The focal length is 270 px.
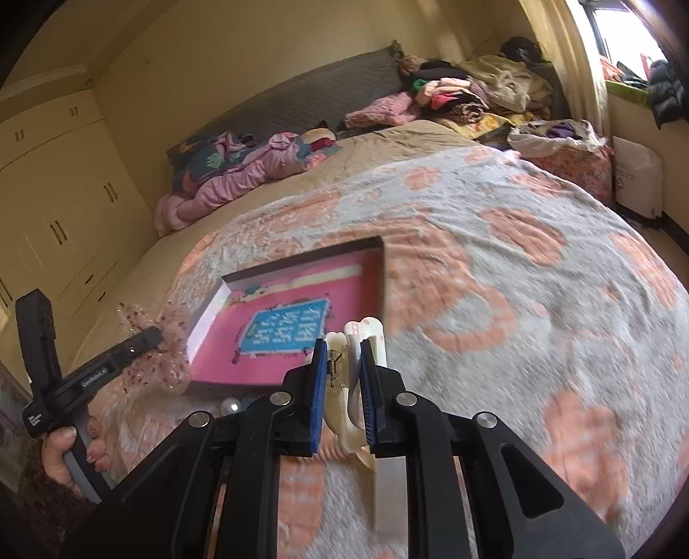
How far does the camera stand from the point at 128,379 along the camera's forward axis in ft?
0.597

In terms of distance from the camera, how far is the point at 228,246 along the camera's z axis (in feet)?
2.248

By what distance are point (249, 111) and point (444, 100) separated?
56.89 inches

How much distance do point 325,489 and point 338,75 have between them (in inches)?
84.93

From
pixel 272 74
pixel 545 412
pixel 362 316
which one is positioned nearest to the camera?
pixel 545 412

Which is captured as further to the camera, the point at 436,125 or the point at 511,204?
the point at 436,125

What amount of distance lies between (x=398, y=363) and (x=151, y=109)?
9.779 ft

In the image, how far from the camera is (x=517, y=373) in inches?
6.93

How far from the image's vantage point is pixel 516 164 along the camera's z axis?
0.473 meters

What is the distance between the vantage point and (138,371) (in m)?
0.191

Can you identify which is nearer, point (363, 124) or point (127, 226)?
point (363, 124)

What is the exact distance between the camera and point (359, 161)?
910 millimetres

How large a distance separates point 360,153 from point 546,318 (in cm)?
102.7

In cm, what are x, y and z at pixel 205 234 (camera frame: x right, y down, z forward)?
(-57.8, -20.5, 100.3)

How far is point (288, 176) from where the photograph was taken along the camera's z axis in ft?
3.880

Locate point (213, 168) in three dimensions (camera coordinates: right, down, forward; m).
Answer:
(-0.721, -0.642, 1.262)

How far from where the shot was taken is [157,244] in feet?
4.590
